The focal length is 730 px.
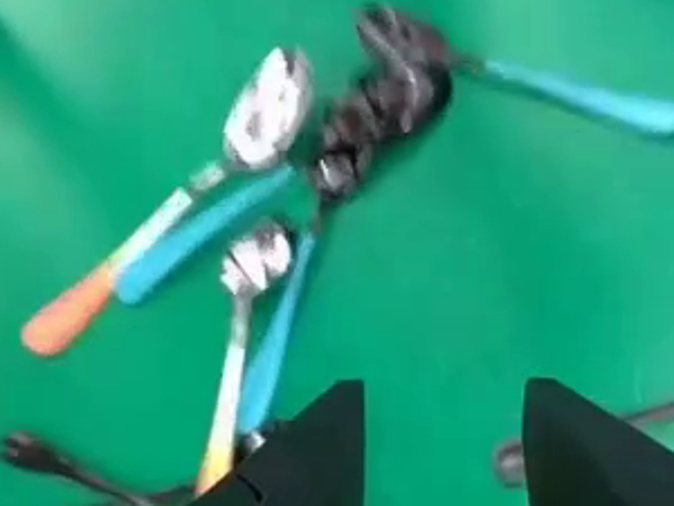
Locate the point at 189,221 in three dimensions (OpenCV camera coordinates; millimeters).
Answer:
(-76, -16, 385)

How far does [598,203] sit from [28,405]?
29.0cm

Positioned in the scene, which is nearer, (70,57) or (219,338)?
(219,338)

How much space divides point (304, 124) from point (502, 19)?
11.8cm

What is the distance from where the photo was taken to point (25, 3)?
52.5 centimetres

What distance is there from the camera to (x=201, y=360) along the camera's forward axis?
34.6cm

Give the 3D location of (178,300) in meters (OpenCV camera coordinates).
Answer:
(-0.078, 0.024, 0.366)

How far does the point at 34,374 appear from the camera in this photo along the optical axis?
0.37 metres

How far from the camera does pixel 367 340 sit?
0.33 meters

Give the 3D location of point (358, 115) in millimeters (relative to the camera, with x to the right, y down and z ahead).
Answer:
(11, -67, 363)

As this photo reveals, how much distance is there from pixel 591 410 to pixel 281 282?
267 millimetres

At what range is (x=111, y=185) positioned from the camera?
41.6 cm

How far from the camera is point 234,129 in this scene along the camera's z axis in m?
0.38

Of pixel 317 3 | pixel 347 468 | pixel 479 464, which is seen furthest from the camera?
pixel 317 3

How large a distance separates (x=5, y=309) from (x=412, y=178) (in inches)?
8.99

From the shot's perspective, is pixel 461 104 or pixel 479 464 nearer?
pixel 479 464

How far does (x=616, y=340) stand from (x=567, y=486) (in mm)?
226

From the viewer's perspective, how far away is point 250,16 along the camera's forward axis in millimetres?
447

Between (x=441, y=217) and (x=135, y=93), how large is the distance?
211 mm

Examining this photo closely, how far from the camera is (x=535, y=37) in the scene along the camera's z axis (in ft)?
1.23

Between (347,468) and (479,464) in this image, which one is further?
(479,464)

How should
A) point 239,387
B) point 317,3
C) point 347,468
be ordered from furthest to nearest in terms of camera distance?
point 317,3 → point 239,387 → point 347,468

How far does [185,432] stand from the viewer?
1.088 ft
